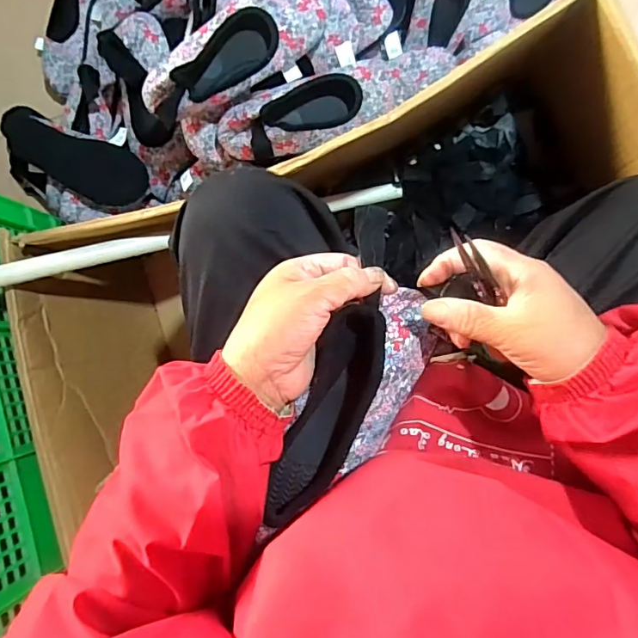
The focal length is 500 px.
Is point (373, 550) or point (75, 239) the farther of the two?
point (75, 239)

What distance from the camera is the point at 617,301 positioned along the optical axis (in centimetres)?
43.3

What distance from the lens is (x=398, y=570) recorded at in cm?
21.7

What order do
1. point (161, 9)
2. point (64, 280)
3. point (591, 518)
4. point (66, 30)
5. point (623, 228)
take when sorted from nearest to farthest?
point (591, 518)
point (623, 228)
point (64, 280)
point (161, 9)
point (66, 30)

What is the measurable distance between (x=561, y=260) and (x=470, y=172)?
0.281 metres

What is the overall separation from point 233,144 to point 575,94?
46.2cm

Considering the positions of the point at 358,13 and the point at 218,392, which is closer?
the point at 218,392

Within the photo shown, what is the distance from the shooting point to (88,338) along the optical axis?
69.3cm

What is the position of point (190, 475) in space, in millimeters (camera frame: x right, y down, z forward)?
(-79, 97, 315)

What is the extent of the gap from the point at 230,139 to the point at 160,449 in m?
0.438

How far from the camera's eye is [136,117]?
746 mm

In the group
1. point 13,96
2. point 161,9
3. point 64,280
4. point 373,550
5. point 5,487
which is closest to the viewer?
point 373,550

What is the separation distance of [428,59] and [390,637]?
28.10 inches

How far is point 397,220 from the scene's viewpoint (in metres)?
0.789

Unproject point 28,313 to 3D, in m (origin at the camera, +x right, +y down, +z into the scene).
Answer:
(-0.345, -0.007, 0.606)

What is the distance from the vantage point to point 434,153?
716 millimetres

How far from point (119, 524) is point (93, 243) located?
407 mm

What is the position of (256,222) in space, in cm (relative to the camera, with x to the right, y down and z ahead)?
(-4.8, -7.5, 39.2)

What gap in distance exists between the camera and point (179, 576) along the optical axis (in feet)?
1.029

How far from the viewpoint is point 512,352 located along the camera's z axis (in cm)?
30.6

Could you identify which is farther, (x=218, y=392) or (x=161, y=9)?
(x=161, y=9)

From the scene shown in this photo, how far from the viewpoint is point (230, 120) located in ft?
2.058

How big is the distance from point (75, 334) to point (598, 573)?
643 millimetres
